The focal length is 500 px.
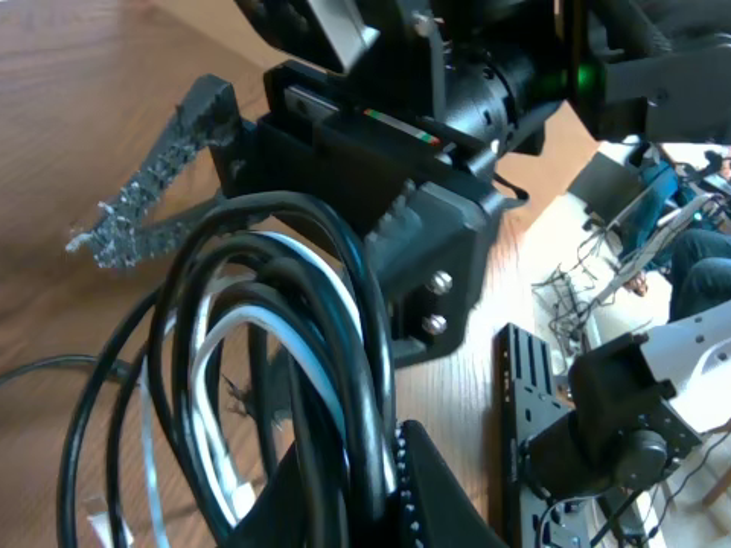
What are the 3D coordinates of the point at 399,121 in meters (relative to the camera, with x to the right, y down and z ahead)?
(0.012, -0.052, 0.168)

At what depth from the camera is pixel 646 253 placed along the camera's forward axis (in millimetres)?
2363

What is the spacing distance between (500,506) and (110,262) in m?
0.39

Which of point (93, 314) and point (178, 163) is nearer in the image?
point (178, 163)

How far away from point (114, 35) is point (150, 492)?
2.127 feet

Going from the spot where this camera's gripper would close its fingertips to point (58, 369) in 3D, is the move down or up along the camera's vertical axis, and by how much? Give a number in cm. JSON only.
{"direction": "down", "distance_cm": 3.1}

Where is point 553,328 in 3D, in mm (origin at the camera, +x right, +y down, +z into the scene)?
(918, 264, 2414)

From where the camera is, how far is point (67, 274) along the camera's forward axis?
0.38m

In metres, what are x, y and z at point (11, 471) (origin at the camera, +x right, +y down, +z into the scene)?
(-0.202, 0.112, 0.278)

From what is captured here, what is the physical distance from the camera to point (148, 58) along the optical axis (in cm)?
68.6

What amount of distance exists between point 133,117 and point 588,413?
1.839ft

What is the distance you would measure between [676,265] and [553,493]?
1.73 m

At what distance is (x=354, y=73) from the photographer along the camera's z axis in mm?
168

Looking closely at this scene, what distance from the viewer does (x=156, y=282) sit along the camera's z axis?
0.42 metres

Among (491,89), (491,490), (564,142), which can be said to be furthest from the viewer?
(564,142)

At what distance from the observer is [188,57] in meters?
0.75

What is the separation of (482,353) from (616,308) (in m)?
2.44

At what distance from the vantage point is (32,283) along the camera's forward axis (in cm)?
36.5

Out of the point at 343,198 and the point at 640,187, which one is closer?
the point at 343,198

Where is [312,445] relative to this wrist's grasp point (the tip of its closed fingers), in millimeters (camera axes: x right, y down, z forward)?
(-7, -8, -21)

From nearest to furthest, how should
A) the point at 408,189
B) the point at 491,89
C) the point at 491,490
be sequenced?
the point at 408,189 < the point at 491,89 < the point at 491,490

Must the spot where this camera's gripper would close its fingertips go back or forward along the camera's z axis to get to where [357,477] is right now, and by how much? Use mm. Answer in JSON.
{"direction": "back", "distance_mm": 22}

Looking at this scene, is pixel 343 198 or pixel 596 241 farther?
pixel 596 241

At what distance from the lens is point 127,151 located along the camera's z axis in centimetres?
52.5

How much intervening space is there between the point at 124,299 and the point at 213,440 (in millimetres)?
306

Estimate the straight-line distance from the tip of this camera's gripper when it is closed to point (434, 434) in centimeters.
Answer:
37.8

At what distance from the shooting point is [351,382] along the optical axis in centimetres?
7.7
